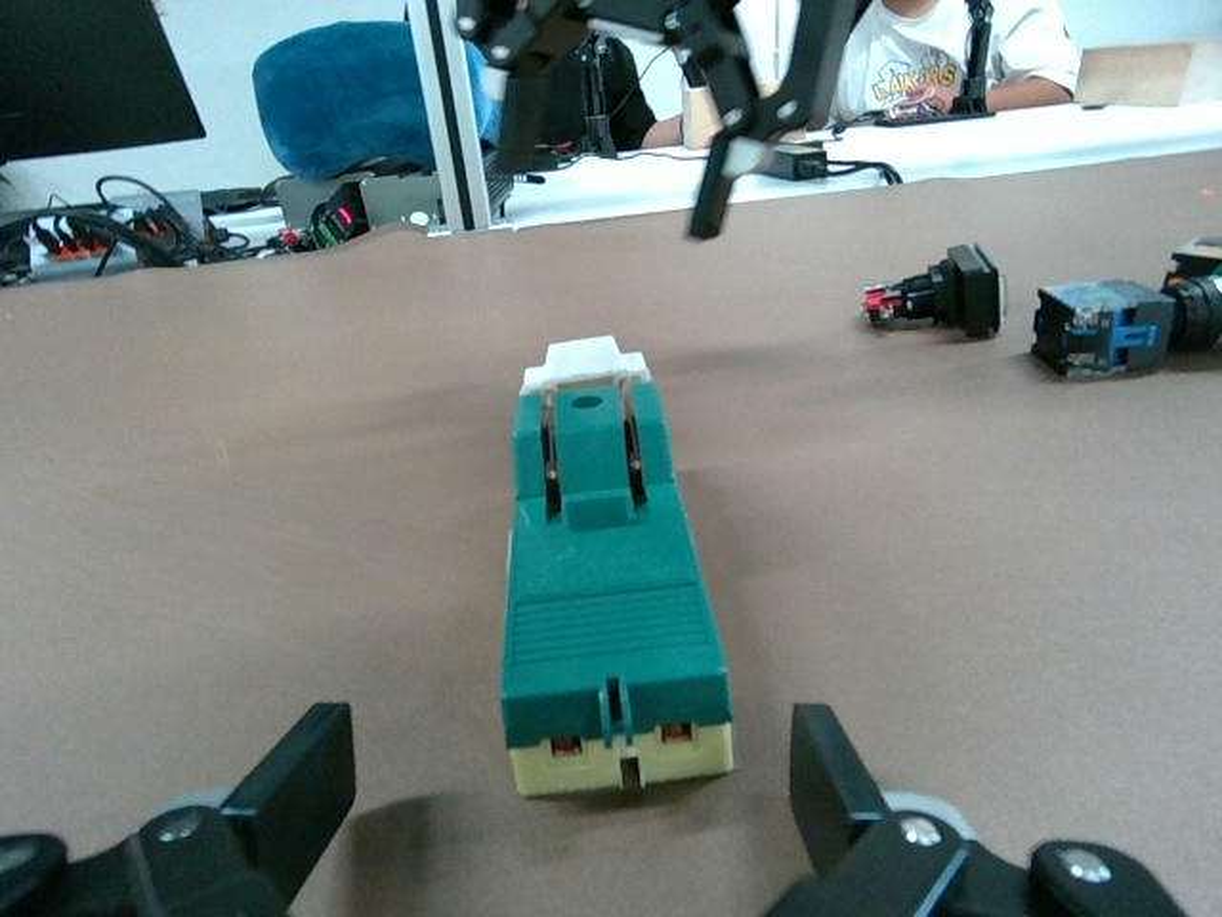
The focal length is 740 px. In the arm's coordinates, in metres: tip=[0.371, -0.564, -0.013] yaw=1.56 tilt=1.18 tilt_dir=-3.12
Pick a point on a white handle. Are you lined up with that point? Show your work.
White handle: at (589, 362)
Spot straight below the gripper: (570, 746)
Error right in the picture ≈ 0.007 m
Error up in the picture ≈ 0.101 m
Picture right, in the arm's axes = (cos(yaw), sin(yaw)) = (cos(1.56), sin(1.56)) = (0.011, 1.000)
Picture up, in the arm's axes = (-sin(yaw), cos(yaw)) = (-1.000, 0.011)
Move = error right * picture right + error up * picture up = 0.007 * (0.011, 1.000) + 0.101 * (-1.000, 0.011) = (-0.101, 0.008) m
Target = tip + move = (0.371, -0.564) + (-0.101, 0.008) = (0.270, -0.556) m
Length of the move = sqrt((-0.101)^2 + 0.008^2) = 0.101 m
Lined up (within 0.02 m)? 0.101 >= 0.02, so no
